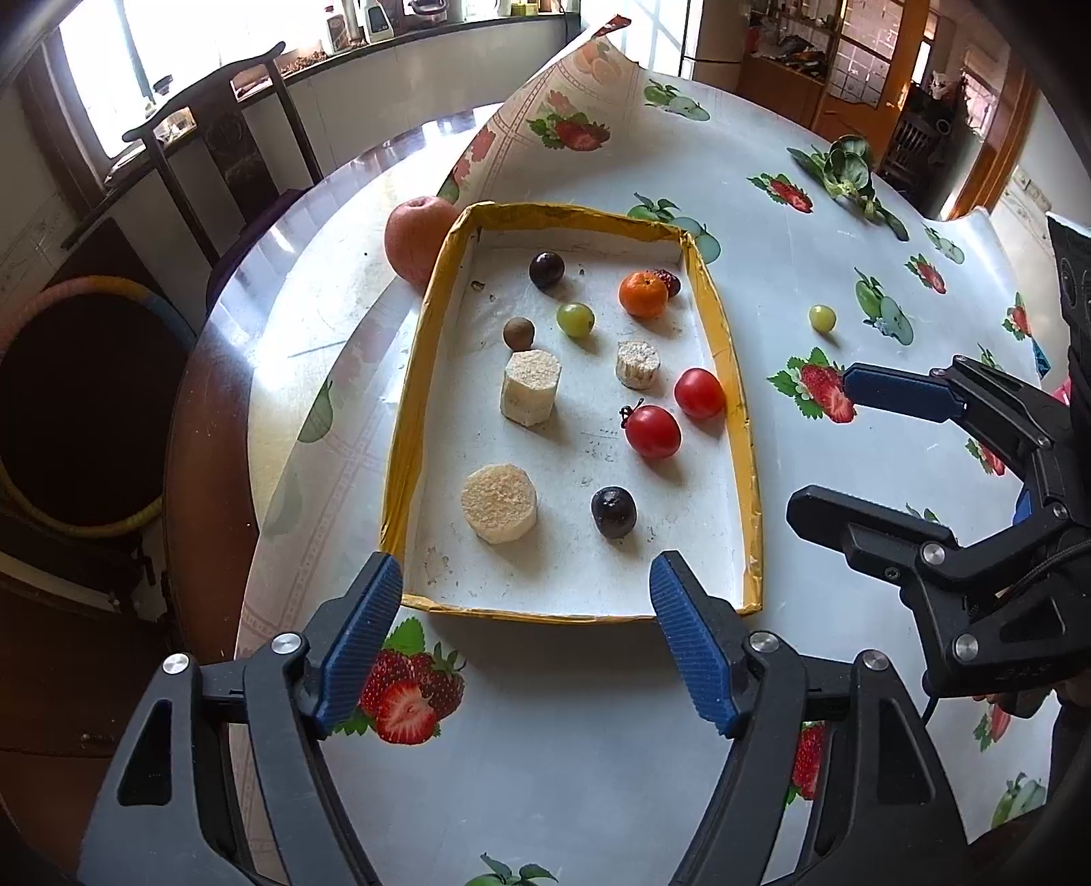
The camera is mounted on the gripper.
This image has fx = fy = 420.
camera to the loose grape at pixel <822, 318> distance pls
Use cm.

28.7 cm

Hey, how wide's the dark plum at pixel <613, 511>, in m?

0.023 m

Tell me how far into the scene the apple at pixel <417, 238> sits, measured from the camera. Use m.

0.283 m

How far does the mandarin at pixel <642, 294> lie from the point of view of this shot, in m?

0.276 m

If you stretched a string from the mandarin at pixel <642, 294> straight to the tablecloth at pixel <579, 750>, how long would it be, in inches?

11.4 in

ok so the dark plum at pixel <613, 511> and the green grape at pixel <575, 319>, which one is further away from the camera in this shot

The green grape

